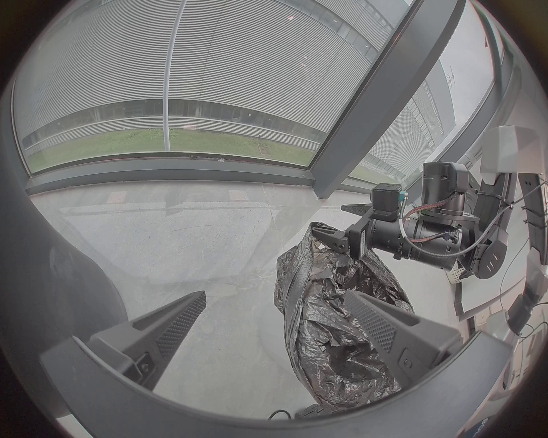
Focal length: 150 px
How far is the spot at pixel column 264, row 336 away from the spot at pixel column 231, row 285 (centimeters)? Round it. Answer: 14 centimeters.
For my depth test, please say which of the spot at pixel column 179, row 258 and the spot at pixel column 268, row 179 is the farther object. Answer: The spot at pixel column 268, row 179.
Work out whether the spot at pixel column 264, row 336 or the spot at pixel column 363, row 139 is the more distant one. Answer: The spot at pixel column 363, row 139.
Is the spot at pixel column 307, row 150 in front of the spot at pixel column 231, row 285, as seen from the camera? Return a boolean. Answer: False
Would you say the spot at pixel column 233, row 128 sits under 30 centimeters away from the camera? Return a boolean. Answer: False
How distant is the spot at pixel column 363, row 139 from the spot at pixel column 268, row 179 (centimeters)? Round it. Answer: 39 centimeters.
